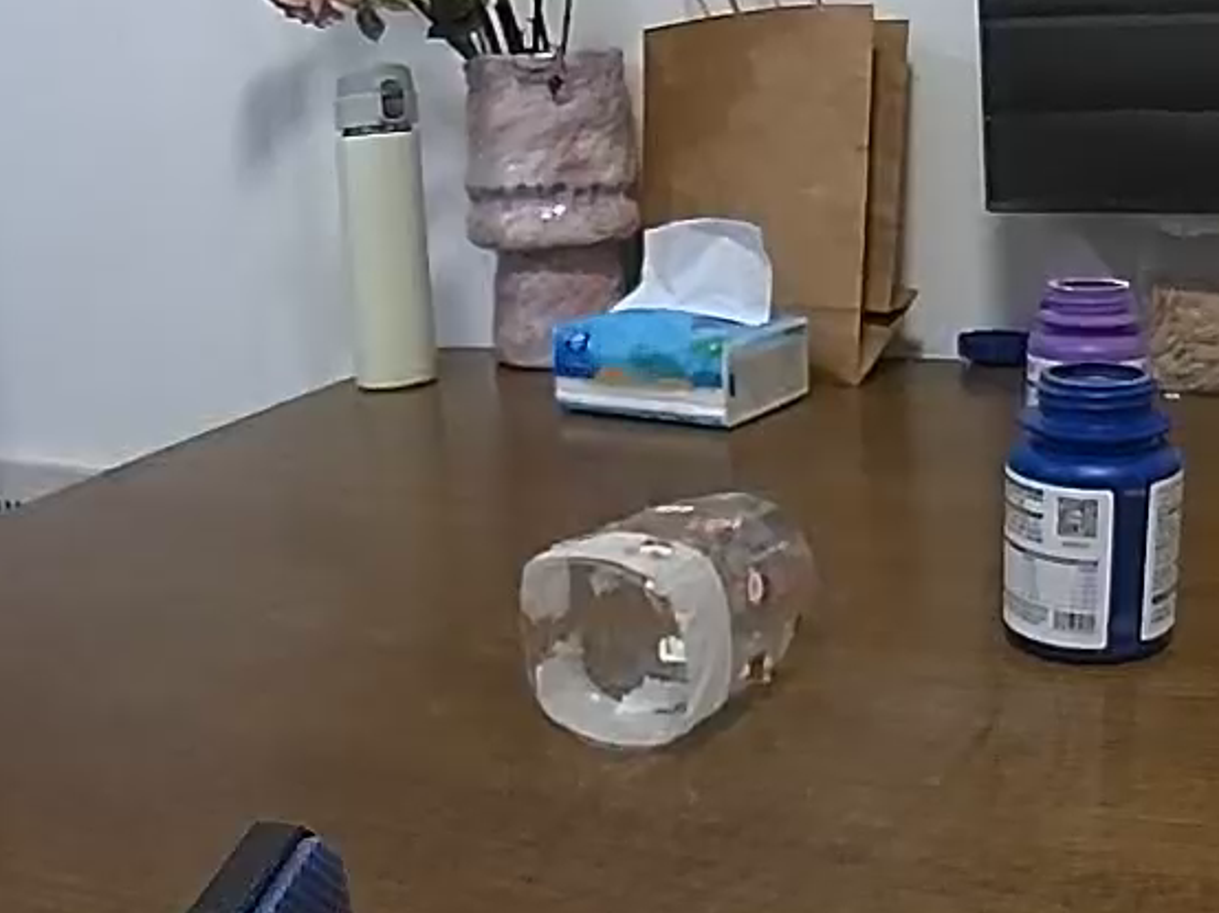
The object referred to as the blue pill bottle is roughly 10.3 centimeters long.
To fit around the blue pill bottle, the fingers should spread 6.1 centimeters.
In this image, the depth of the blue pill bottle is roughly 45.0 centimeters.
